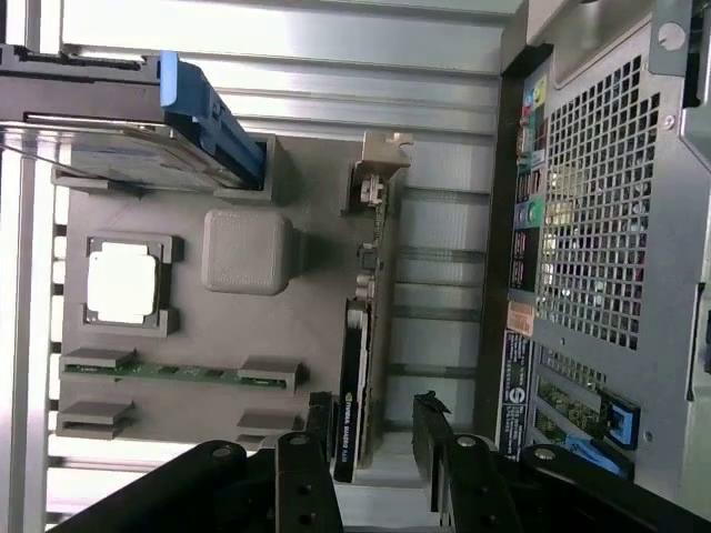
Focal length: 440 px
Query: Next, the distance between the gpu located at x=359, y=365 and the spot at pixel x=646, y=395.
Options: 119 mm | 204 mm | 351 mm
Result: 119 mm
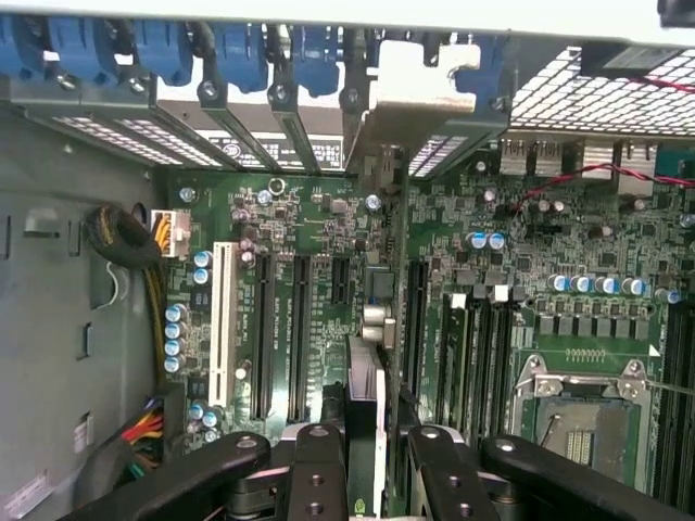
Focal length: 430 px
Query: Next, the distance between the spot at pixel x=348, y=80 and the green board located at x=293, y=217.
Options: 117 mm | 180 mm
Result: 117 mm
